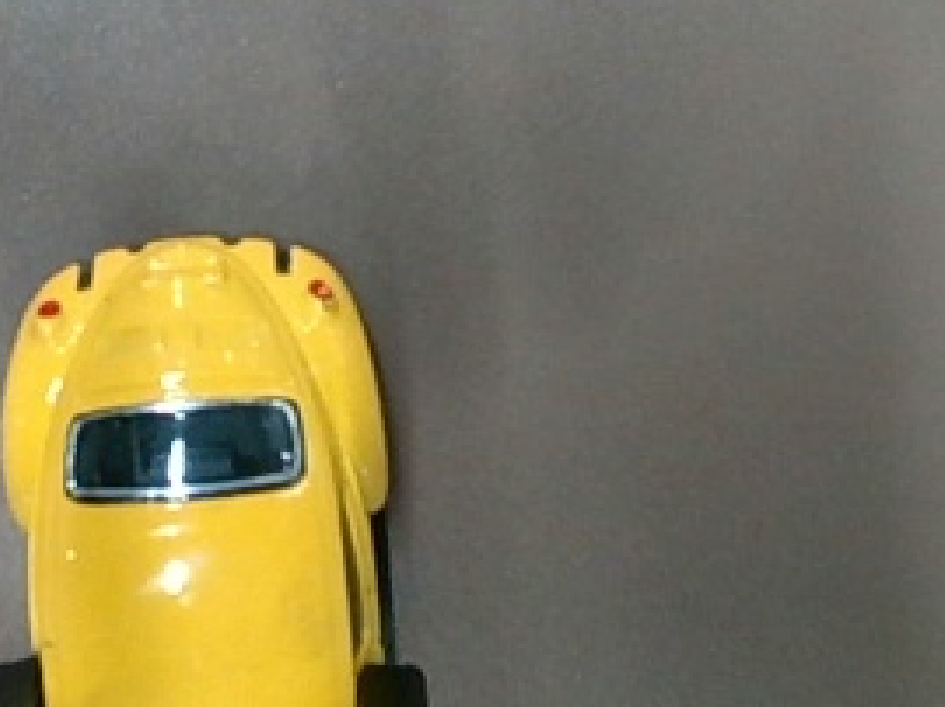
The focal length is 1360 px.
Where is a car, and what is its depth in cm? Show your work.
Position in the image: (190, 407)
Edges: (40, 664), (385, 630)
Size in the image = sqrt((385 - 40)**2 + (664 - 630)**2) = 347 px
Physical size ~ 3.9 cm
Depth = focal length * physical size / size in the image = 1360 * 3.9 / 347 = 15.3 cm
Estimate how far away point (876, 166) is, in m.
0.183
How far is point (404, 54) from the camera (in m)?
0.178
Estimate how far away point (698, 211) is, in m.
0.182
